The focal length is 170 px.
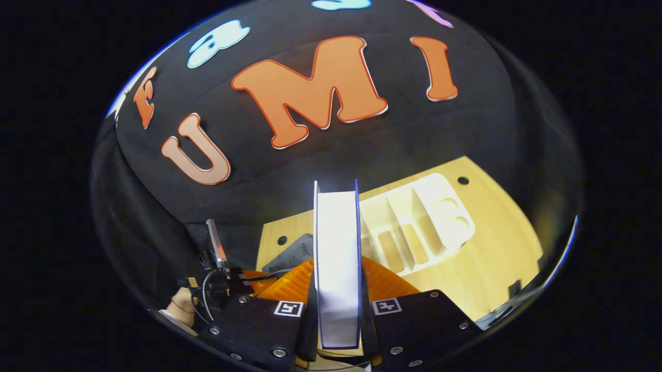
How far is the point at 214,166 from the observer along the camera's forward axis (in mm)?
456

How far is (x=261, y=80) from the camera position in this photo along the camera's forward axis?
288 millimetres

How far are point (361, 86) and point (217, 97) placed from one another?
380mm

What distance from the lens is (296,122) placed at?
1.325 feet

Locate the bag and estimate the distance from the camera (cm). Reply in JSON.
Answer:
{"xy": [295, 253], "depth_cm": 57.8}

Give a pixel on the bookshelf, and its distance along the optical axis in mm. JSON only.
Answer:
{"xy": [429, 216], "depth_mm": 389}

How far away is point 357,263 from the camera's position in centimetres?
11.2

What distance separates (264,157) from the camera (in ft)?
1.565

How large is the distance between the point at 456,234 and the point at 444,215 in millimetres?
69

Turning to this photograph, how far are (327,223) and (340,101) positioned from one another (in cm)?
37.9

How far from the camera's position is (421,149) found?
1.773 feet

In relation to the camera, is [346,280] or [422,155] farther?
[422,155]

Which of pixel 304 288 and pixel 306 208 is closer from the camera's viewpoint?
pixel 304 288

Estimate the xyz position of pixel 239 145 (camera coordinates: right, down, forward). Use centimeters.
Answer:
(-27.6, -15.0, 42.4)

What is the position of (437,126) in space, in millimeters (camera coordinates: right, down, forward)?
(372, -254, 460)

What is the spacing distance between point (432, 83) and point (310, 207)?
0.732m

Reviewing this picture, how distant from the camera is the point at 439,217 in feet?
1.180

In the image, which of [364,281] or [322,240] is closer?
[364,281]

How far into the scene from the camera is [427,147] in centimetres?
53.8
